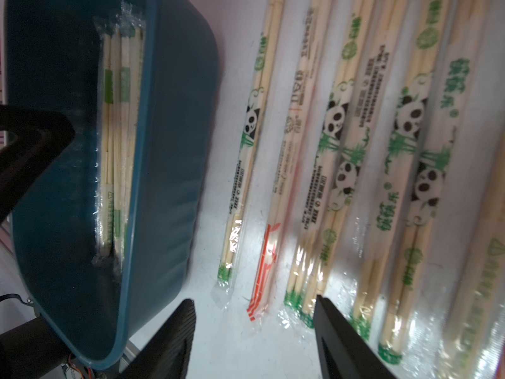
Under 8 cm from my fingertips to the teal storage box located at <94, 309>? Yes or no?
No

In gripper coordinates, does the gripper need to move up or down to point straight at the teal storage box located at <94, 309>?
Down

